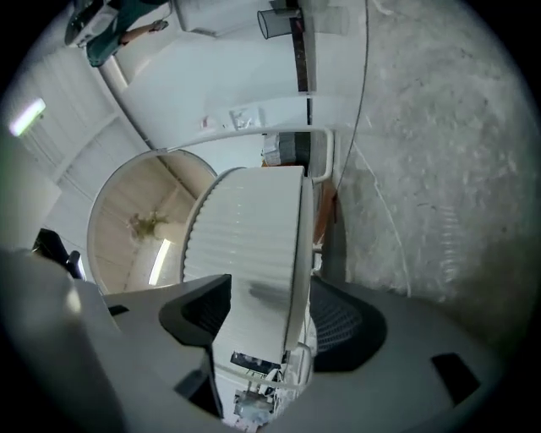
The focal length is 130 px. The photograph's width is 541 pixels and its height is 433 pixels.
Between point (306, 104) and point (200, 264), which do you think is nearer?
point (200, 264)

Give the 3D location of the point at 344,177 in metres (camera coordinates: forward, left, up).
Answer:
(0.158, -0.103, 0.054)

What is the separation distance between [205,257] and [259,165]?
1912 mm

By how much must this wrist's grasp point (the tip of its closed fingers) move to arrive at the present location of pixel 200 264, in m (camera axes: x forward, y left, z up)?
(0.031, 0.077, -0.005)

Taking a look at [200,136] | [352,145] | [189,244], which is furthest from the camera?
[200,136]

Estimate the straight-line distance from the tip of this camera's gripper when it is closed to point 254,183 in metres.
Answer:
0.122

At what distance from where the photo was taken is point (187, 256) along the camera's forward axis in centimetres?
14.6

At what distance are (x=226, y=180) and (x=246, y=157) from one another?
70.92 inches

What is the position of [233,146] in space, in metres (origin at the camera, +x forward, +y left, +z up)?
(1.638, 0.514, 0.978)

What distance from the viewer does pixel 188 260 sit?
143 millimetres

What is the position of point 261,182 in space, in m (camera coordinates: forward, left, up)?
(0.175, 0.012, 0.047)

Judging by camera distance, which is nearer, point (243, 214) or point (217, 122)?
point (243, 214)

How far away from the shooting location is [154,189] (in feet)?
6.675

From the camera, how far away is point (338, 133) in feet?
0.553

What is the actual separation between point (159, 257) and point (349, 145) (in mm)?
2913

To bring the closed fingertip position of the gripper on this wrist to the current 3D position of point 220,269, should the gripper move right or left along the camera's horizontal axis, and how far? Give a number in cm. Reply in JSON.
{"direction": "left", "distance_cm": 4.8}

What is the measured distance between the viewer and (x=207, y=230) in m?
0.150

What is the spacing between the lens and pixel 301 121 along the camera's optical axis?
95.1cm

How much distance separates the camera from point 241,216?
14.9 cm

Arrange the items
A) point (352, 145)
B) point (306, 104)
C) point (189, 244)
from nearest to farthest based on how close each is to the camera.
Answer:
point (352, 145) → point (189, 244) → point (306, 104)

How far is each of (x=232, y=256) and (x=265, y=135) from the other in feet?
4.000

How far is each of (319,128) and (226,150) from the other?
1.863 metres

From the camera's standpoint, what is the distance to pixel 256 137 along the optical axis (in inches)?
57.89

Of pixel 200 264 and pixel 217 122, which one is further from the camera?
pixel 217 122

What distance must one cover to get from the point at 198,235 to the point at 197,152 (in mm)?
2251

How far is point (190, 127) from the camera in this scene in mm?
1399
